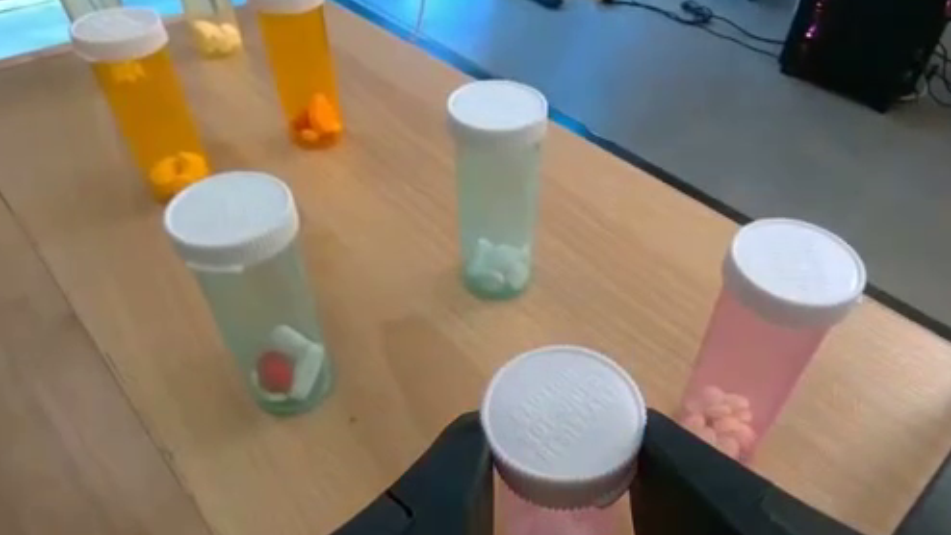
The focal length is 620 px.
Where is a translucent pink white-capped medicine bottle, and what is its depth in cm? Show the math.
Position in the image: (563, 408)
Edge pixels: (505, 485), (634, 465)
Apparent size = sqrt((634 - 505)^2 + (485 - 465)^2) = 131 px
Real size ≈ 2.0 cm
Distance = focal length * real size / apparent size = 620 * 2.0 / 131 = 9.5 cm
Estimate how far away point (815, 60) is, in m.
2.369
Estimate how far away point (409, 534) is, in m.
0.064
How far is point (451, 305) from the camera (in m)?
0.203
